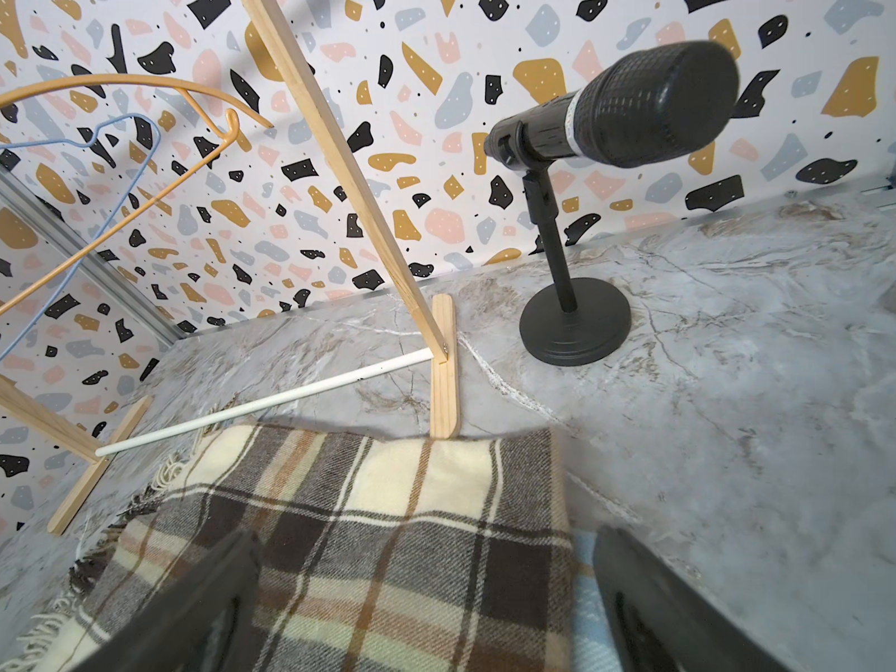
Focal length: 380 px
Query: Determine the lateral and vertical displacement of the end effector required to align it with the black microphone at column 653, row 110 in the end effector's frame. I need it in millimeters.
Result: 86 millimetres right, then 95 millimetres up
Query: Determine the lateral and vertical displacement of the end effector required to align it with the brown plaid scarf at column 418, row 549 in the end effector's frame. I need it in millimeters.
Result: 11 millimetres left, then 164 millimetres down
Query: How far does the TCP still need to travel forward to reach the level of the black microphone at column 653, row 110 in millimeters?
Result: about 106 millimetres
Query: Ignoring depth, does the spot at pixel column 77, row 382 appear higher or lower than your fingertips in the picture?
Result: higher
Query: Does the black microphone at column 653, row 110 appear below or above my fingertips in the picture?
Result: above
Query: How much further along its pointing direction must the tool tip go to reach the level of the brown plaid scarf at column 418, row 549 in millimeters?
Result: about 116 millimetres
